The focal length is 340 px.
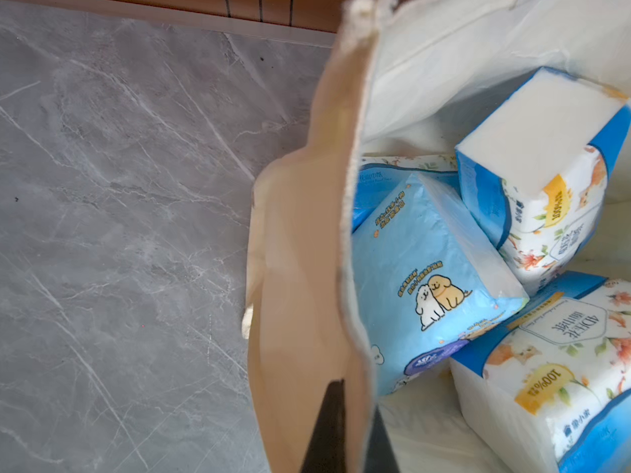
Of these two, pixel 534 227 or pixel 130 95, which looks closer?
pixel 534 227

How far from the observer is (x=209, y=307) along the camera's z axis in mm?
342

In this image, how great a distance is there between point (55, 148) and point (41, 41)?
0.111 m

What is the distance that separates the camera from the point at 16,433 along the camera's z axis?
315 millimetres

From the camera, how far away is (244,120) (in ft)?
1.220

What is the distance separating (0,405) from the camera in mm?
317

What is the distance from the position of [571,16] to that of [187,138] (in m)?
0.338

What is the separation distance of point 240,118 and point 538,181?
302mm

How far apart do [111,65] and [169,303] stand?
24.0 centimetres

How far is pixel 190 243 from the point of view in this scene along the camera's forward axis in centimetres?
34.8

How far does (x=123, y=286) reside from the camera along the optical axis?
0.338 meters

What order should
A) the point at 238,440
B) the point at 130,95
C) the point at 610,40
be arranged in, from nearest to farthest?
the point at 610,40 < the point at 238,440 < the point at 130,95

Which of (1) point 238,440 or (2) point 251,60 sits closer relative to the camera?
(1) point 238,440

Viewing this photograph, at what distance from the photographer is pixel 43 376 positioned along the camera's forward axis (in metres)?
0.323

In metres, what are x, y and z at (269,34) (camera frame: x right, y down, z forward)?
(-0.054, -0.225, 0.391)

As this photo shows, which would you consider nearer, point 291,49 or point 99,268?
point 99,268

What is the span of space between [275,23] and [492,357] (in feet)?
1.335

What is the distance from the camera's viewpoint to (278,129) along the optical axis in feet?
1.228

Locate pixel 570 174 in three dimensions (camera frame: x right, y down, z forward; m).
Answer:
(0.138, -0.031, 0.165)

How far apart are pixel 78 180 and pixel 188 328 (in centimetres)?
16.9

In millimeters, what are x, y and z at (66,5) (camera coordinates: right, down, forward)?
(-261, -231, 371)

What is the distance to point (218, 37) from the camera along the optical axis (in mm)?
383

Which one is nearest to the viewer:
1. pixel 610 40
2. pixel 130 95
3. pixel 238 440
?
pixel 610 40
